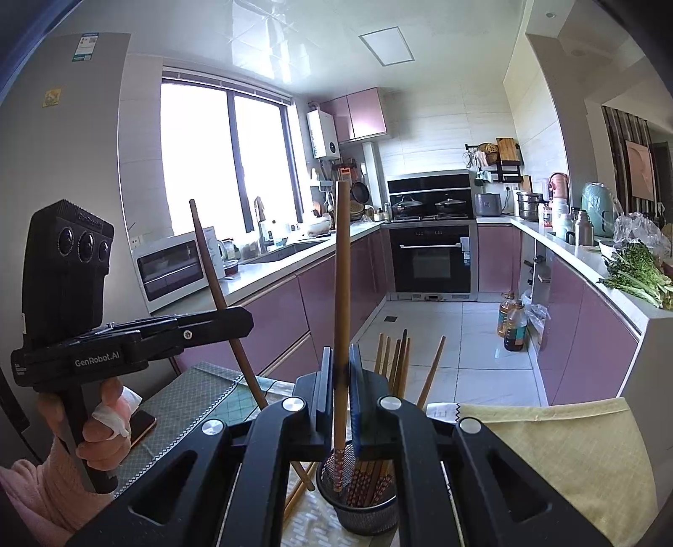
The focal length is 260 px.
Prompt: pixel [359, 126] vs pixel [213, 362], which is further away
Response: pixel [359, 126]

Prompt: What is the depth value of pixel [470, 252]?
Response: 208 centimetres

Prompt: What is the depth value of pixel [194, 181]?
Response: 137 centimetres

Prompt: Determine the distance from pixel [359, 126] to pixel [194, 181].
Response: 181 centimetres

